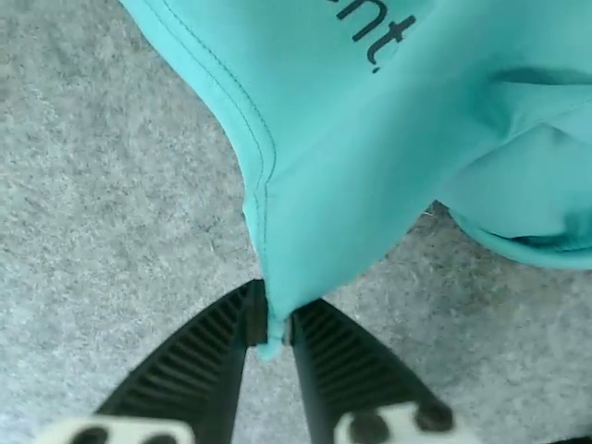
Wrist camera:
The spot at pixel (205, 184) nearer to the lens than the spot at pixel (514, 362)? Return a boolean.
true
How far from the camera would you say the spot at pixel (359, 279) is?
20.5 cm
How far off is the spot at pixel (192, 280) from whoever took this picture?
20.3 cm
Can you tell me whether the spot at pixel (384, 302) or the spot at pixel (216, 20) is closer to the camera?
the spot at pixel (216, 20)
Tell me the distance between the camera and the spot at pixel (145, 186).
18.1 cm
